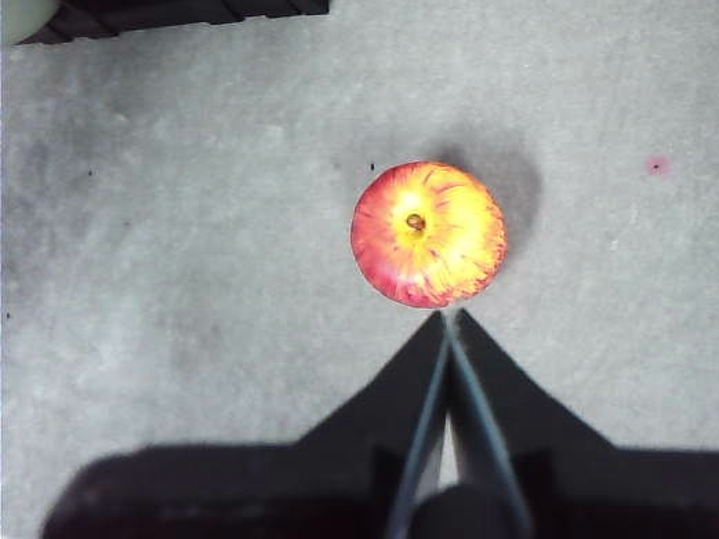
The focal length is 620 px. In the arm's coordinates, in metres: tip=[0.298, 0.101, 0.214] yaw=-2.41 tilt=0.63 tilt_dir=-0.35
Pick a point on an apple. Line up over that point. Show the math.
Apple: pixel (428, 233)
Going straight down, the gripper lands at: (574, 321)
Gap right in the image: about -0.059 m
Gap up in the image: about 0.039 m
Image right, in the arm's axes = (cos(yaw), sin(yaw)) = (cos(-2.41), sin(-2.41)) = (-0.744, -0.668)
Image up, in the arm's axes = (-sin(yaw), cos(yaw)) = (0.668, -0.744)
Move = gap right * image right + gap up * image up = -0.059 * (-0.744, -0.668) + 0.039 * (0.668, -0.744) = (0.070, 0.010) m
Target = tip + move = (0.298, 0.101) + (0.070, 0.010) = (0.368, 0.111) m
Distance to move = sqrt(0.070^2 + 0.010^2) = 0.071 m
Lined up before moving (within 0.02 m)? 0.071 >= 0.02, so no
